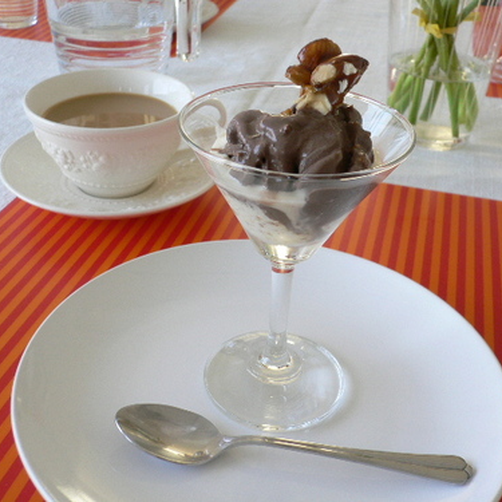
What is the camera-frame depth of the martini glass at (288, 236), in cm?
29.4
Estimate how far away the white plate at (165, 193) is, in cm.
49.1
